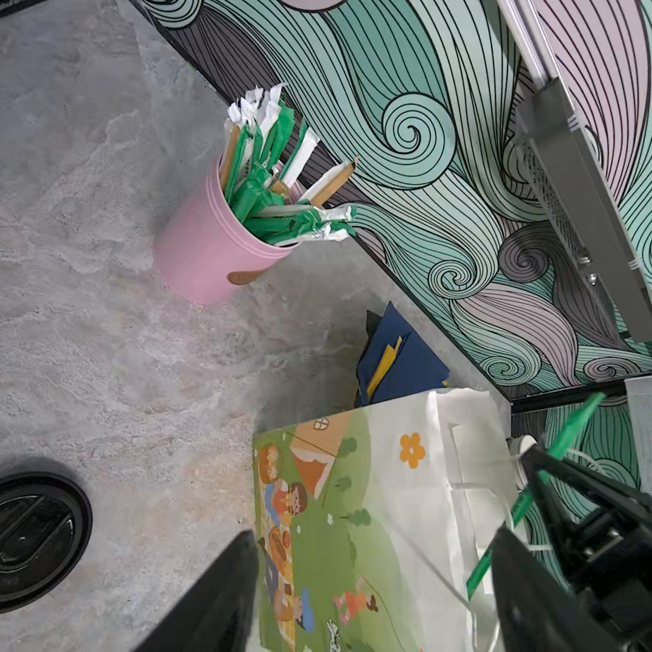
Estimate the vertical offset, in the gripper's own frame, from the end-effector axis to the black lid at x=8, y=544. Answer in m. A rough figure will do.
0.16 m down
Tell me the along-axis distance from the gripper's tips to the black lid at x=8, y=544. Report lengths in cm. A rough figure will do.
11 cm
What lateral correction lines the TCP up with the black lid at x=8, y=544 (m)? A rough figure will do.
0.26 m left
